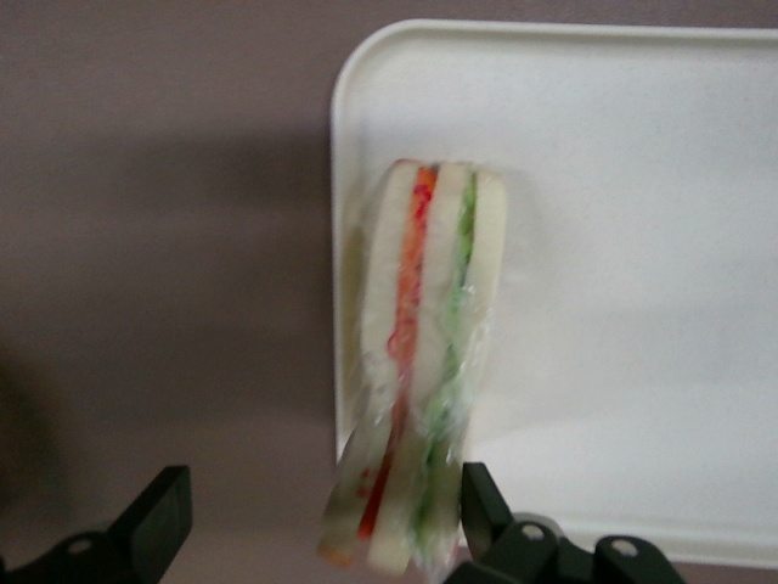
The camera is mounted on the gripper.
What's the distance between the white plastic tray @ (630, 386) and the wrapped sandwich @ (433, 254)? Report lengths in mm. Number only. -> 159
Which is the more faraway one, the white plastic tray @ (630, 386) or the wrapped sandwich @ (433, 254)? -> white plastic tray
